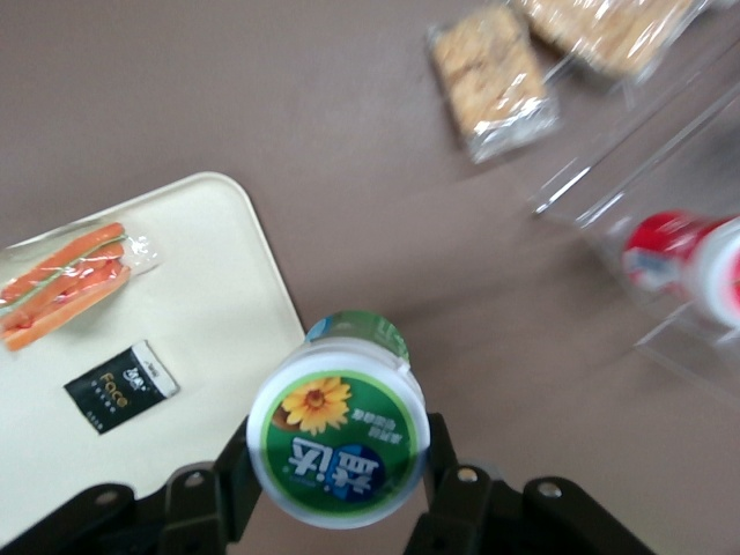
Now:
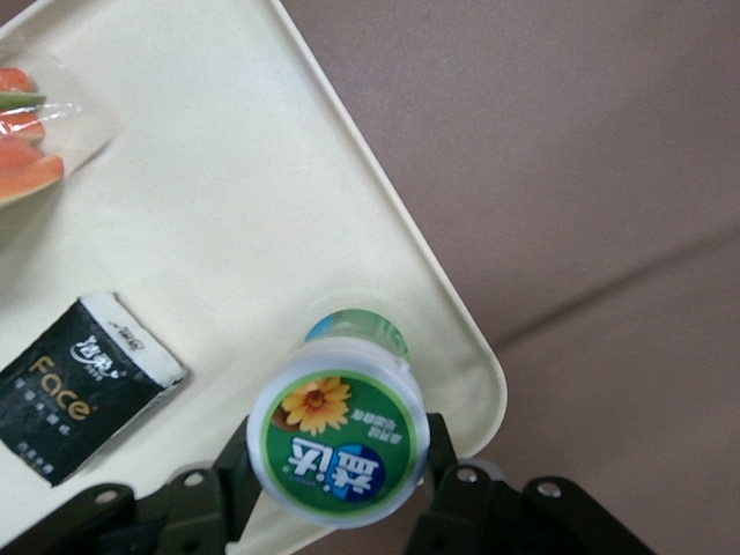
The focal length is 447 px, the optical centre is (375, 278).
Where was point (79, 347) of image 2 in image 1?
[128, 372]
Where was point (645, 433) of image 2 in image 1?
hidden
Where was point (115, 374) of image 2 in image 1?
[143, 388]
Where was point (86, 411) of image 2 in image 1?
[125, 402]
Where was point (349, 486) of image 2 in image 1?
moved
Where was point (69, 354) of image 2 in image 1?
[122, 374]
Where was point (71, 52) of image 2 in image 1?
[146, 216]
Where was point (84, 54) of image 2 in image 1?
[153, 219]
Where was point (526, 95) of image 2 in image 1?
[376, 287]
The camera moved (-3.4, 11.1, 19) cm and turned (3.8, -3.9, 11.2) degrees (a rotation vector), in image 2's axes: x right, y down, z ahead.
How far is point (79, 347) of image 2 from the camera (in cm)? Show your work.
Same point in image 1: (128, 372)
Lens distortion: small
Corrected for the turn = (128, 372) rotated by (-3.8, 3.9, -11.2) degrees = (187, 443)
Parallax in x = 187 - 79 = 108 px
Pixels from centre = 187 - 375 = -188 px
Depth = (focal length · move right - pixels from centre · move ahead) / parallax = (447 · (-3.4) - (-188) · 19) / 108 = (-1519.8 - (-3572)) / 108 = 2052.2 / 108 = 19.0 cm
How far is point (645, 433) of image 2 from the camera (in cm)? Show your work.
Same point in image 1: hidden, so can't triangulate
Depth by eye ≈ 21.2 cm
